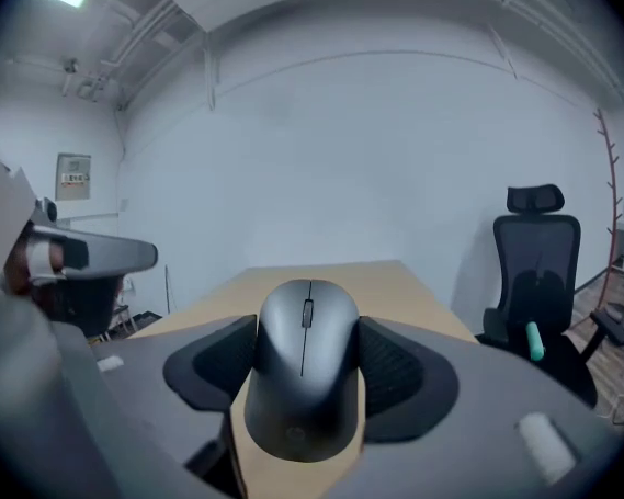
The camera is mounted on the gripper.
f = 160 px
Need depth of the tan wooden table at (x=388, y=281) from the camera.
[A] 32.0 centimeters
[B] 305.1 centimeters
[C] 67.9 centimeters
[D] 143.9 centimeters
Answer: C
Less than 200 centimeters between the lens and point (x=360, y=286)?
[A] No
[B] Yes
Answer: B
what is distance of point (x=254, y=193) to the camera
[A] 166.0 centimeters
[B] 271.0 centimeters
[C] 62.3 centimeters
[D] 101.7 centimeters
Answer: D
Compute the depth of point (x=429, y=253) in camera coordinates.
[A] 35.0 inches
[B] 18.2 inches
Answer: A
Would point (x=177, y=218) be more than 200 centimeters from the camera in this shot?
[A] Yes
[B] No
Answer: B
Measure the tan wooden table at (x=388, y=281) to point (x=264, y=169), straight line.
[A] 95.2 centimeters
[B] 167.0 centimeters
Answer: A
